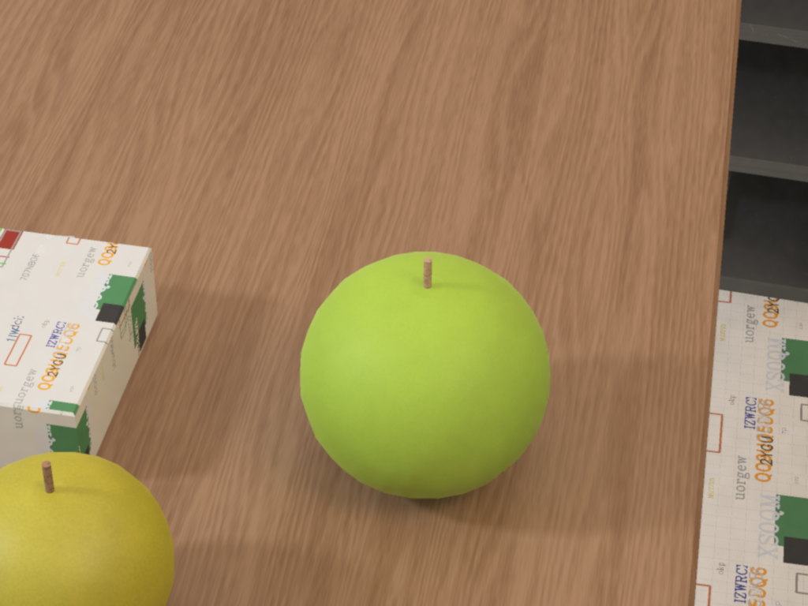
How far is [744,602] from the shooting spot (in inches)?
64.86

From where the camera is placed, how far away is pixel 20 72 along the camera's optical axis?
814mm

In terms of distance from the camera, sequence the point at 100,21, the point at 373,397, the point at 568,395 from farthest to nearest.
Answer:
the point at 100,21 > the point at 568,395 > the point at 373,397

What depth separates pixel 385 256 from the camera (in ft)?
2.387

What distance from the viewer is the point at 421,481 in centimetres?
60.4

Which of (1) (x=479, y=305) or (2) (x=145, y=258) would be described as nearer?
(1) (x=479, y=305)

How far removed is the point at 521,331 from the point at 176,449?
12.4cm

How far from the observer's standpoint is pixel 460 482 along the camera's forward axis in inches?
23.90

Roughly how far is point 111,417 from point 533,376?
0.146m

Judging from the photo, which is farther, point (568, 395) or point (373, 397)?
point (568, 395)

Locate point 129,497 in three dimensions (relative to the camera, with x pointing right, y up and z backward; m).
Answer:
(-0.076, -0.054, -0.560)

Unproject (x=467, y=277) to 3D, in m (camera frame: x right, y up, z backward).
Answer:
(0.019, 0.008, -0.609)

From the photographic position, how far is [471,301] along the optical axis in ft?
1.971

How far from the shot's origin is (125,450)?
2.133 ft

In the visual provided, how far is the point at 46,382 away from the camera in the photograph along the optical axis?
62.9 cm

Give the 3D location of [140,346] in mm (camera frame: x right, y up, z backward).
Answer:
(-89, -15, -684)

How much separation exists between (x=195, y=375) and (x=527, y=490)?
0.398 ft

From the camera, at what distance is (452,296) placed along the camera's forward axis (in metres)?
0.601

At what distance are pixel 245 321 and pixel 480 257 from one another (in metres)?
0.090

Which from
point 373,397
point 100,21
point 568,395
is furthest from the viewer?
point 100,21

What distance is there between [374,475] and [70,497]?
0.099m

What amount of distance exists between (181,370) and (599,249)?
0.161 metres

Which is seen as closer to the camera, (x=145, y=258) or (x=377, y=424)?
(x=377, y=424)
